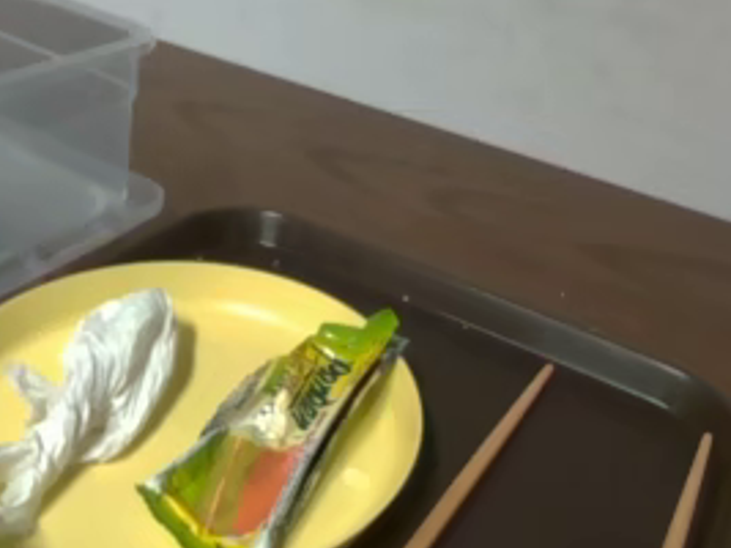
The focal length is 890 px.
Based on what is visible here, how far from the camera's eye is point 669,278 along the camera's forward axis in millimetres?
514

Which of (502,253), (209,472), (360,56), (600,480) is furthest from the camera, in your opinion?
(360,56)

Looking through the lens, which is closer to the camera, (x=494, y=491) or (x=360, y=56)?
(x=494, y=491)

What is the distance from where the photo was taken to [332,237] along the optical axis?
47.4 cm

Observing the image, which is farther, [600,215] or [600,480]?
[600,215]

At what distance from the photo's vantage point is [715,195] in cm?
58.6

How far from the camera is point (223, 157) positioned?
0.572 metres

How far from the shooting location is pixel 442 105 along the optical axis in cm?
65.2

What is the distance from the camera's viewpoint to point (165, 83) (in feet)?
2.182

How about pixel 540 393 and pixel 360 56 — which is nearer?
pixel 540 393

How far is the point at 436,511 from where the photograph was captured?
0.330 metres

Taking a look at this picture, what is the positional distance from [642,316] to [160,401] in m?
0.259

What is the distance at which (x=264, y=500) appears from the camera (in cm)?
31.5

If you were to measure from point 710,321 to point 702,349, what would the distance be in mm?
31

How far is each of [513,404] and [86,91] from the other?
244 millimetres

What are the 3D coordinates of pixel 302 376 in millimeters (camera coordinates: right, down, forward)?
(-25, 42, 364)

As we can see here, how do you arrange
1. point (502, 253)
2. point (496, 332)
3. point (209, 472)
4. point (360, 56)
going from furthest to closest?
point (360, 56) → point (502, 253) → point (496, 332) → point (209, 472)

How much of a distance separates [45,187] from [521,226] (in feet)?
0.903

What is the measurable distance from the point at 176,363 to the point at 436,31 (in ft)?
1.159

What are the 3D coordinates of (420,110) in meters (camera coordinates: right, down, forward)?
(0.041, -0.122, 0.662)

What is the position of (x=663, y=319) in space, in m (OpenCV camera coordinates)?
(0.161, 0.024, 0.475)

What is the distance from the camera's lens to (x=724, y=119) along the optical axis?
56.4 centimetres

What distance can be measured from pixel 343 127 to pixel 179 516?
388 millimetres
